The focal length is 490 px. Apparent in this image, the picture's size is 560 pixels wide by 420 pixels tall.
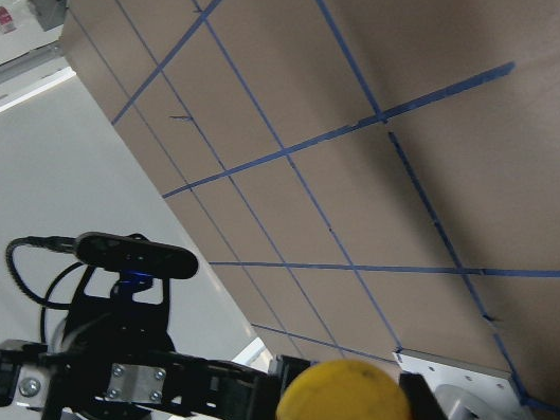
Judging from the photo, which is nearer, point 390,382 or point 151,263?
point 390,382

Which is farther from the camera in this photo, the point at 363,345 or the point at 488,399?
the point at 363,345

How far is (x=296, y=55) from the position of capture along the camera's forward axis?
2.158 feet

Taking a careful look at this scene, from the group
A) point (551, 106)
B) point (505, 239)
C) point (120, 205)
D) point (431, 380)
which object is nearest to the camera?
point (551, 106)

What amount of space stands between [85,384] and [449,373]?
0.706 meters

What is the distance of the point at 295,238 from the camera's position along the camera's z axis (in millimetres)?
971

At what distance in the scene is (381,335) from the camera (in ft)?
3.091

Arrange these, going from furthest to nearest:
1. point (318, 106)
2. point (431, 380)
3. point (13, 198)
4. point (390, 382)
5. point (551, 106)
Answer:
point (13, 198) > point (431, 380) > point (318, 106) > point (551, 106) > point (390, 382)

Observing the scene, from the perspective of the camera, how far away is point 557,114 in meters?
0.440

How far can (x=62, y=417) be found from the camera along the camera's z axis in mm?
315

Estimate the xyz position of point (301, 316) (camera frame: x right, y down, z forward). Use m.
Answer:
(0.052, 0.262, 1.196)

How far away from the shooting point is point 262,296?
1316 mm

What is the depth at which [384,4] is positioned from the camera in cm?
51.1

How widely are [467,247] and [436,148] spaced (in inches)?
5.69

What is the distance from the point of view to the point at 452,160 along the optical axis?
56.2 centimetres

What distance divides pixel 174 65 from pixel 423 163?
21.07 inches

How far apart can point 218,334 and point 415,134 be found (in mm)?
1408

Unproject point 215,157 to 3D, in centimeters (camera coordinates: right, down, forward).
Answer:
(-13.2, -10.8, 102.5)

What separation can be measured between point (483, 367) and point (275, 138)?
49.4 cm

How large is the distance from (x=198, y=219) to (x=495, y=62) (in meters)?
0.982

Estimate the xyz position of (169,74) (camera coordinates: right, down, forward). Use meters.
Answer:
(-0.209, -0.257, 0.957)

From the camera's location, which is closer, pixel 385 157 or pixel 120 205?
pixel 385 157

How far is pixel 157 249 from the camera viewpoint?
34.9 cm
